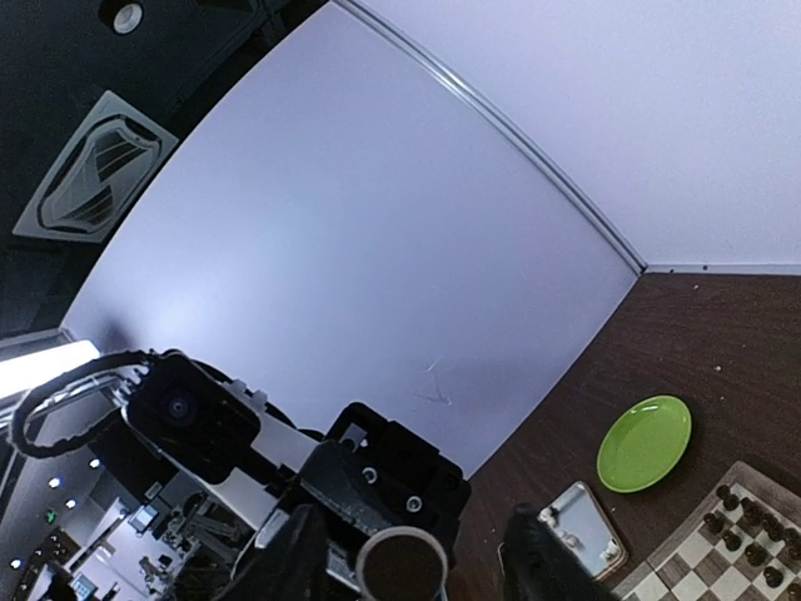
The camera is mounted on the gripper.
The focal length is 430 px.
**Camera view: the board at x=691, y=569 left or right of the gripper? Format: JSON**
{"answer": "right"}

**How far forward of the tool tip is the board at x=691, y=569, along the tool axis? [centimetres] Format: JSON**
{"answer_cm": 9.4}

